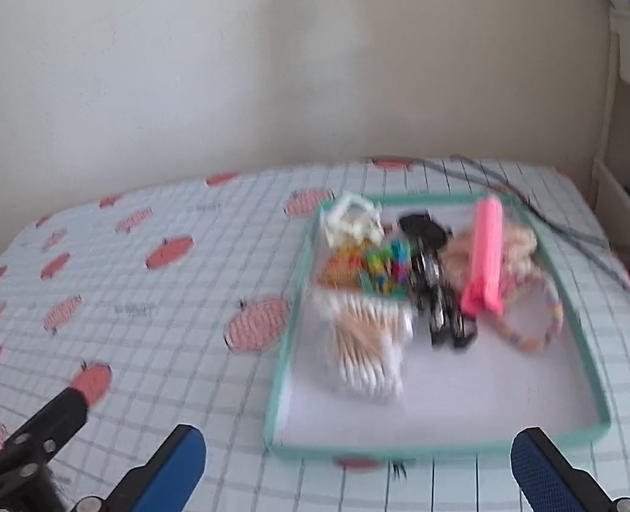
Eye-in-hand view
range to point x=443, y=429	22 cm
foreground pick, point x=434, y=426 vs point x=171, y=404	point x=434, y=426
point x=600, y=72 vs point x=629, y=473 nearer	point x=629, y=473
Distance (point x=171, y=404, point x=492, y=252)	30 cm
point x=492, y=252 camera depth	28 cm
